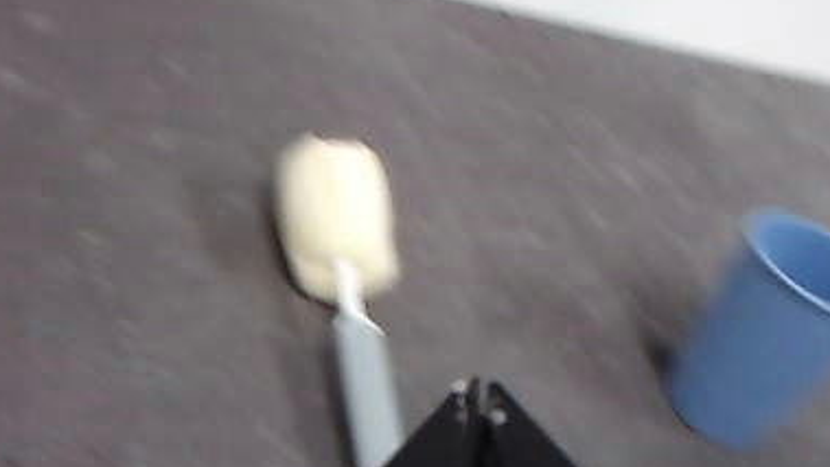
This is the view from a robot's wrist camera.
The approach depth from the fingertips to the cup at (780, 327) is about 31 cm.
The lateral move that lines the hand up with the cup at (780, 327) is 14 cm to the right.
